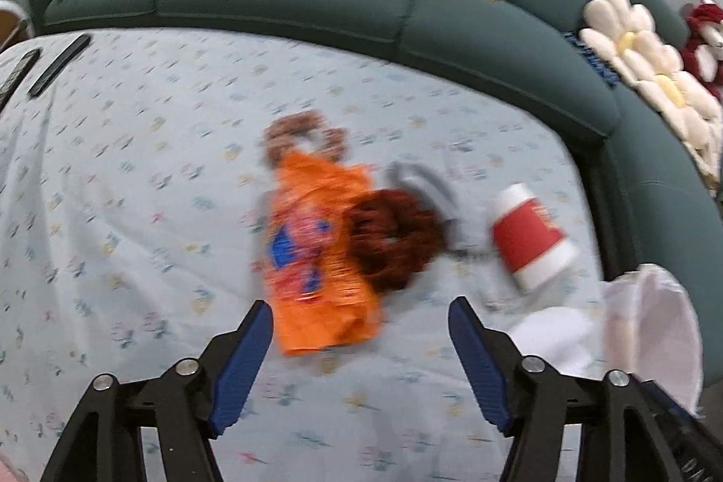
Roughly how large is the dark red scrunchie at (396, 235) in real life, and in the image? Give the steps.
Actual size ≈ 6.7 cm
Opposite edges: (360, 199), (421, 271)
Apparent size = √((421 - 360)² + (271 - 199)²) = 94 px
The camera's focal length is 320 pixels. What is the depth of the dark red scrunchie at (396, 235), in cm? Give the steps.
Depth = focal length · actual size / apparent size = 320 · 6.7 / 94 = 22.8 cm
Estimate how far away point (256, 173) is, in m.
0.263
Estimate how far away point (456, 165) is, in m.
0.313
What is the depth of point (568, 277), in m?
0.269
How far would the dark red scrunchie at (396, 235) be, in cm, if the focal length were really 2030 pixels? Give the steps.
Depth = focal length · actual size / apparent size = 2030 · 6.7 / 94 = 144.7 cm
